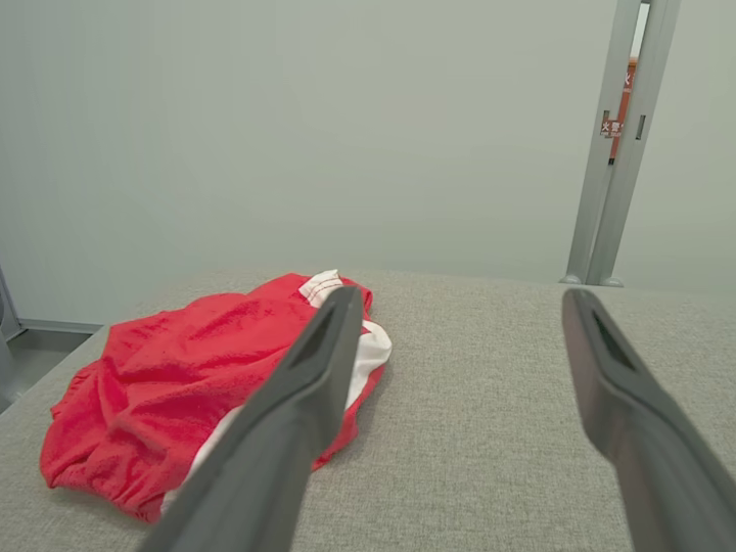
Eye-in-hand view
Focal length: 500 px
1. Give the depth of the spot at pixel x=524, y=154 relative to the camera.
roughly 69.8 centimeters
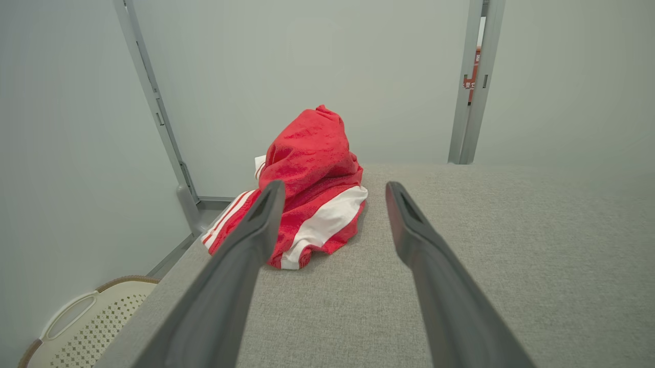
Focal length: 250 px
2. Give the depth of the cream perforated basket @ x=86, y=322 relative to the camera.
roughly 50.2 centimeters
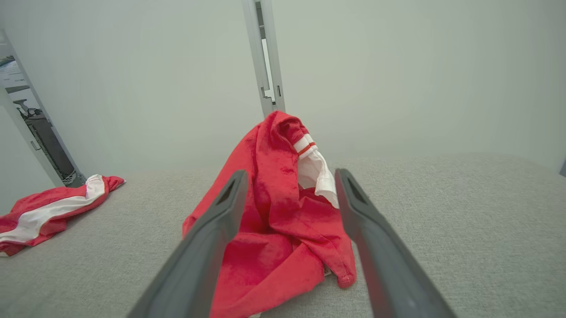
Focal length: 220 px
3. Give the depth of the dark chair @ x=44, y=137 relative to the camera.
roughly 89.7 centimeters
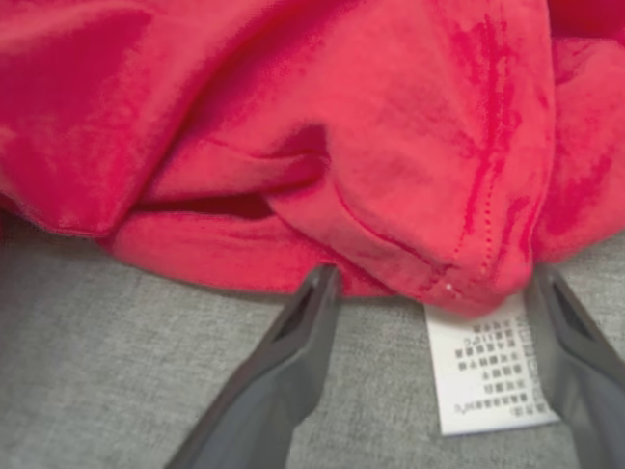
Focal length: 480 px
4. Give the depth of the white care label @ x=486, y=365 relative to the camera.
roughly 9.4 centimeters
